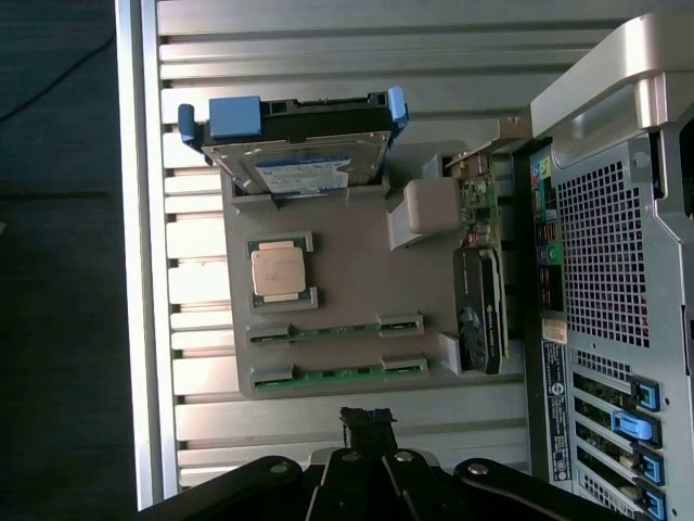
Input: How far is the spot at pixel (94, 271) from where the picture was taken (cm)? Format: JSON
Output: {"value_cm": 122}
Input: If I'm looking through this camera, how far away is the spot at pixel (575, 389) (cm)? Format: JSON
Output: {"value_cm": 35}
Input: Is the spot at pixel (503, 165) less than 29 cm from the camera? Format: JSON
Output: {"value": false}
